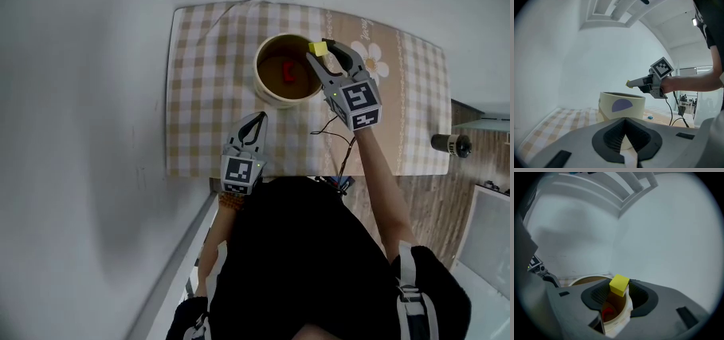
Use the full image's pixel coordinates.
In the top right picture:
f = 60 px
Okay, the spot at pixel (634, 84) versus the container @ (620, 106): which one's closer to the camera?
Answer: the container @ (620, 106)
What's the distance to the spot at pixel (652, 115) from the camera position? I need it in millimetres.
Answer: 435mm
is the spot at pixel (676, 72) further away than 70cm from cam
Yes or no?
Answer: yes
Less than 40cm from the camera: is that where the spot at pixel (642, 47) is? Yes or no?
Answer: no
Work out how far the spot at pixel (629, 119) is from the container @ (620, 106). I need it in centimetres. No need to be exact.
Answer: 5cm
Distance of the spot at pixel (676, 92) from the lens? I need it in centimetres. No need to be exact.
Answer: 173cm
